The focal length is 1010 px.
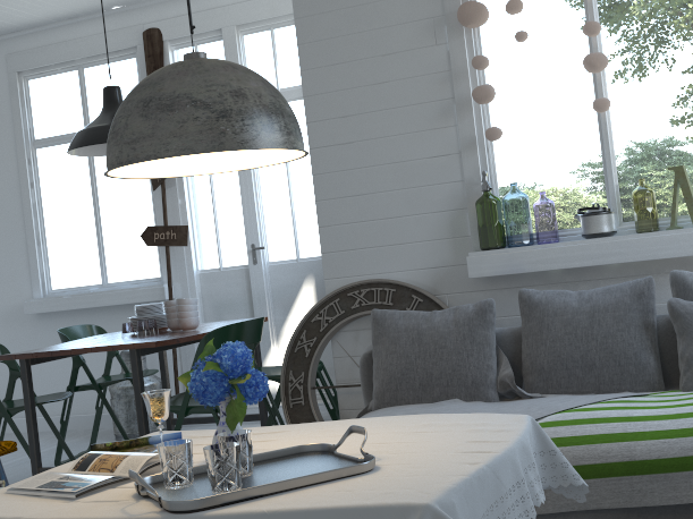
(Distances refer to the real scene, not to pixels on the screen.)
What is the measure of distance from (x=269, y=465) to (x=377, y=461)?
310 mm

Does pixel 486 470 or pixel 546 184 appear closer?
pixel 486 470

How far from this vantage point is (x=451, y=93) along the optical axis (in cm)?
536

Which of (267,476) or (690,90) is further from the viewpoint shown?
(690,90)

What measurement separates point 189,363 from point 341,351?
10.8ft

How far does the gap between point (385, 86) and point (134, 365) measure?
2095mm

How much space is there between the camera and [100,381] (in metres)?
7.49

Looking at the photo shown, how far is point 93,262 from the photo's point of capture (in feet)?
29.6

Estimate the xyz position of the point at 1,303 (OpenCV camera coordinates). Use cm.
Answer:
(-322, 41, 933)

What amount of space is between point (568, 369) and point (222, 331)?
1.82 meters

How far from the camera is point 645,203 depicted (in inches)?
498

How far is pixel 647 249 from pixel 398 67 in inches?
64.4

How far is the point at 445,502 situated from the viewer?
2285mm

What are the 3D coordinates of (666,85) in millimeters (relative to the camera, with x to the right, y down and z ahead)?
(1597, -870, 5058)

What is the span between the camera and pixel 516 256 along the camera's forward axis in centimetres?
512

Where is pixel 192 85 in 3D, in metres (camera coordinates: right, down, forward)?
(-0.42, -0.47, 2.72)

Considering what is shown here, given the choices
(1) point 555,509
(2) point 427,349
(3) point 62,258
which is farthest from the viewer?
(3) point 62,258

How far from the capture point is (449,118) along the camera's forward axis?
538 centimetres

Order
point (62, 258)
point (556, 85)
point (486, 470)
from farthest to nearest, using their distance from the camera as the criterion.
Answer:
point (62, 258) > point (556, 85) > point (486, 470)

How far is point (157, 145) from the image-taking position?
8.78 feet

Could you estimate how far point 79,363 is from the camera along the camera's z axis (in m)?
7.19

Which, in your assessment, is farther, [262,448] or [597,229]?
[597,229]

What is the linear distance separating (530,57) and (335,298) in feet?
5.46
